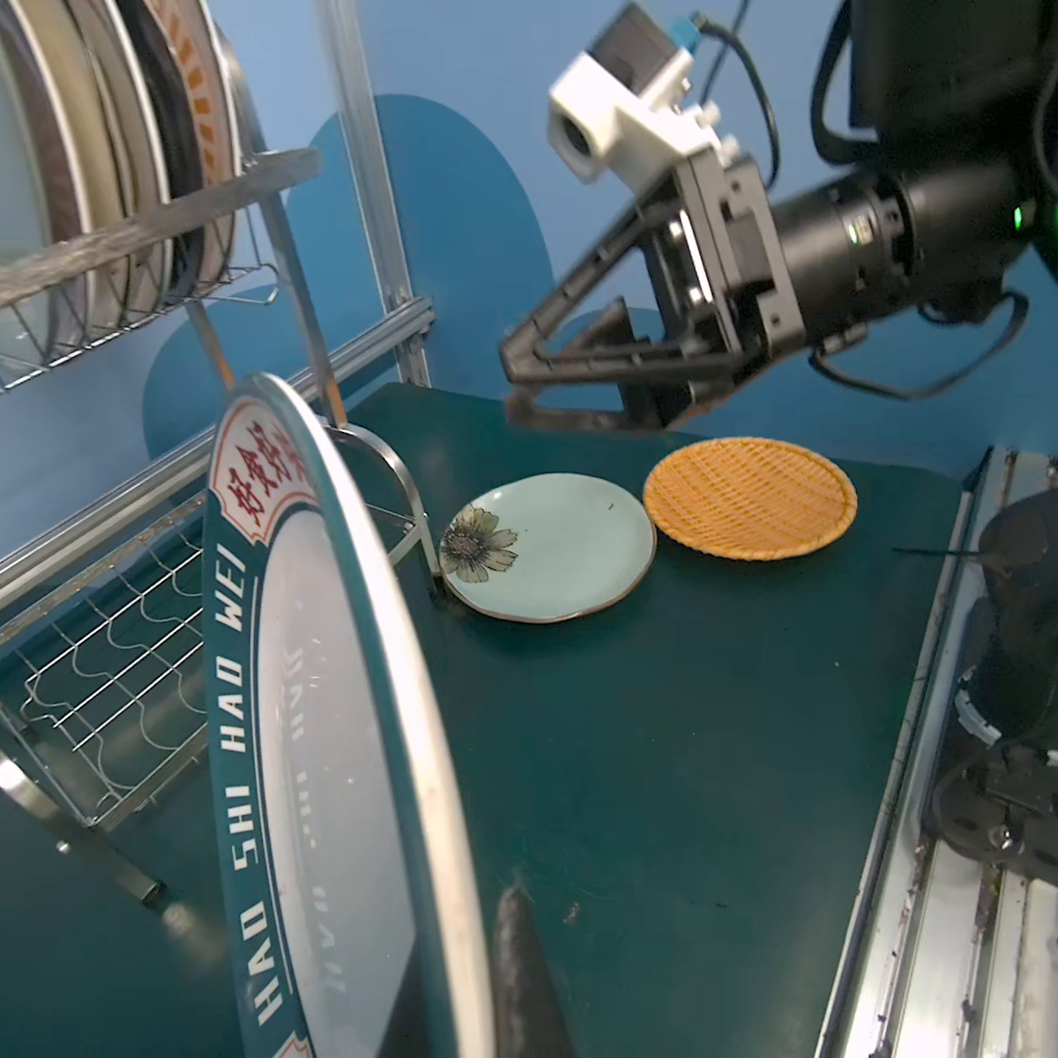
[INFO] the pale plate located at <549, 545> width (real): 8 inches.
[INFO] nearer item, the orange woven-look plate located at <743, 497> vs the dish rack located at <91, 733>: The dish rack.
[INFO] measured depth of the pale plate located at <549, 545>: 22 inches.
